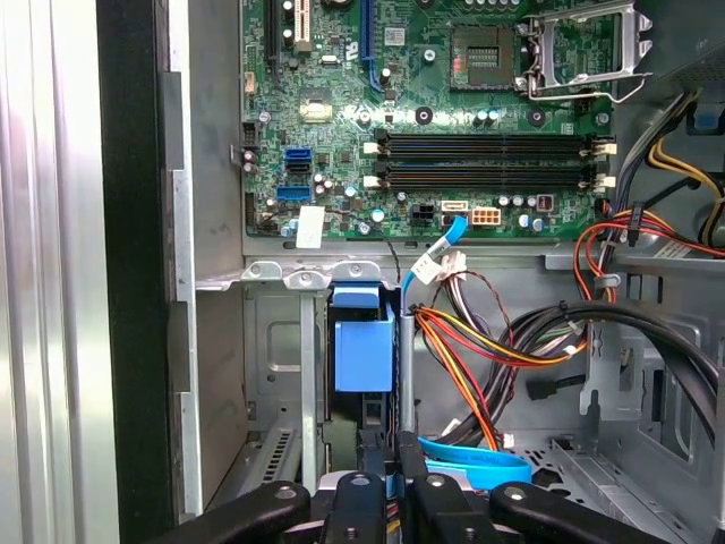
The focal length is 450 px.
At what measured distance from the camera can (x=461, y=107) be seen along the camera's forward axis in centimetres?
29.3

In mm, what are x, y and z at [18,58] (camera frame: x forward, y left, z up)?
(306, 237, 152)

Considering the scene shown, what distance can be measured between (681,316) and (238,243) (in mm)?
259

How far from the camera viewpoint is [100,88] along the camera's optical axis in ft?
0.463

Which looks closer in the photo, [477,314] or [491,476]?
[491,476]

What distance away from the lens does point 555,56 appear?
0.288 metres

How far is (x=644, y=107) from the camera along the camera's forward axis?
0.302m

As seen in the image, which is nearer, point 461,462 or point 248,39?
point 461,462

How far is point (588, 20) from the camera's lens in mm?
287

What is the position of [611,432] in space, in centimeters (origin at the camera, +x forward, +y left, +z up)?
(29.8, -16.7, -10.4)

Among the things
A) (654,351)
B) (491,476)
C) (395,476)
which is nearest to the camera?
(395,476)

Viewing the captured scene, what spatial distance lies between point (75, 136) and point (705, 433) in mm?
417

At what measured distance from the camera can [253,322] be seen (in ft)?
1.042

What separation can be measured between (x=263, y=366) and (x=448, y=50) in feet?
0.814

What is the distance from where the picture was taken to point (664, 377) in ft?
1.010

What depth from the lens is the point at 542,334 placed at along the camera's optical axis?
0.272 metres

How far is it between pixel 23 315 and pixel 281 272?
27.1cm

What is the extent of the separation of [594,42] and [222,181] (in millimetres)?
254

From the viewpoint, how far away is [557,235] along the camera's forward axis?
30.0 centimetres

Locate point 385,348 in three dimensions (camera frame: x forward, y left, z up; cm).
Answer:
(16.4, -0.8, -2.6)

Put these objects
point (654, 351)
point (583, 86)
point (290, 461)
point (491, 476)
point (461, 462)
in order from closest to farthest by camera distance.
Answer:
point (491, 476), point (461, 462), point (290, 461), point (583, 86), point (654, 351)
